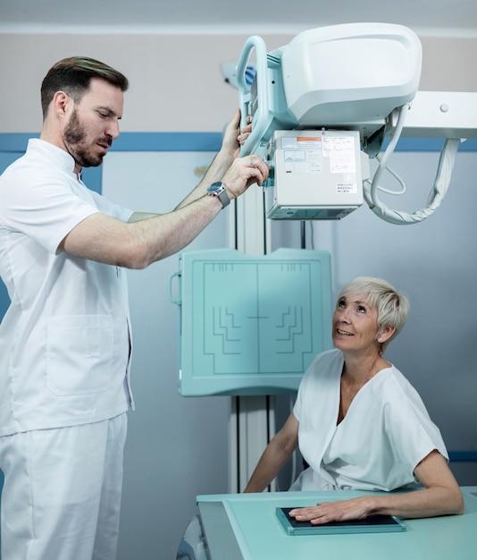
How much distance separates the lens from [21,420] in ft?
4.31

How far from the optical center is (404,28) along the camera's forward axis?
1084 millimetres

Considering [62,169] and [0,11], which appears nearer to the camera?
[62,169]

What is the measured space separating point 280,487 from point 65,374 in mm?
1355

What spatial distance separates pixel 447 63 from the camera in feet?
8.66

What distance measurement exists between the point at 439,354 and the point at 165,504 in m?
1.30

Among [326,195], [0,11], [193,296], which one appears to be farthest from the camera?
[0,11]

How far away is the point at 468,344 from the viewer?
8.33 ft

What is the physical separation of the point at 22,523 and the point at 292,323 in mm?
1086

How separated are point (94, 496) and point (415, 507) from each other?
0.73m

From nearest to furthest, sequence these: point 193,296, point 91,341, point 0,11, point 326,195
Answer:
point 326,195 → point 91,341 → point 193,296 → point 0,11

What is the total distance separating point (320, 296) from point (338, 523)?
966 mm

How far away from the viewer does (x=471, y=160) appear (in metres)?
2.60

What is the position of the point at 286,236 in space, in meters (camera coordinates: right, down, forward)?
(0.21, -0.19, 2.53)

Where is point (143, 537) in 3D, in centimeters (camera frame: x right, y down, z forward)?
(-38, 102, 234)

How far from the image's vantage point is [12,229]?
137cm

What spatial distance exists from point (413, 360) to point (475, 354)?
11.0 inches

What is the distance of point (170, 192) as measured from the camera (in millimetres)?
2500

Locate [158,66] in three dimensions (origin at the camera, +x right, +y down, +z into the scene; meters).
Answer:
(-0.34, -0.92, 2.54)

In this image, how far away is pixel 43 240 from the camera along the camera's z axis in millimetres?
1286

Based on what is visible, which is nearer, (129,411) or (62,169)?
(62,169)

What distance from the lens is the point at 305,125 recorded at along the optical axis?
3.88ft

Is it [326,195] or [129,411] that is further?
[129,411]
